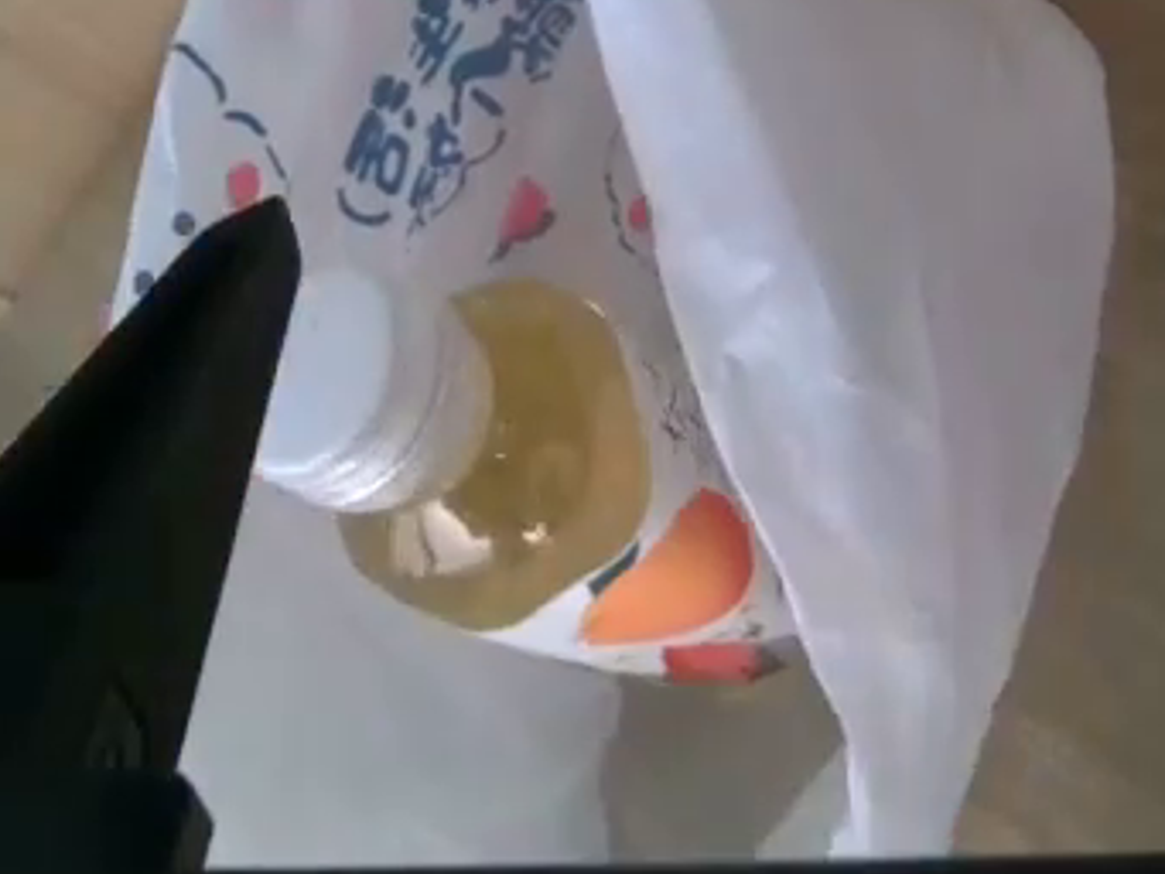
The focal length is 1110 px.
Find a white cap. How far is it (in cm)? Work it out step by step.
Location: (384, 380)
Edges: (352, 511), (408, 296)
Apparent size = sqrt((408 - 352)^2 + (511 - 296)^2) = 222 px
Physical size: about 3.7 cm
Distance from the camera = focal length * physical size / apparent size = 1110 * 3.7 / 222 = 18.5 cm
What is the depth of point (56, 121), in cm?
59.1
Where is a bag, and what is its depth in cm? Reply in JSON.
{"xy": [613, 49], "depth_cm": 19.6}
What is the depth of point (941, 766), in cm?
17.2
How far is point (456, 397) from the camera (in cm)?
17.9
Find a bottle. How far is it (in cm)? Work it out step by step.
Location: (497, 442)
Edges: (497, 637), (584, 303)
Apparent size = sqrt((584 - 497)^2 + (637 - 303)^2) = 345 px
Physical size: about 6.5 cm
Distance from the camera = focal length * physical size / apparent size = 1110 * 6.5 / 345 = 20.9 cm
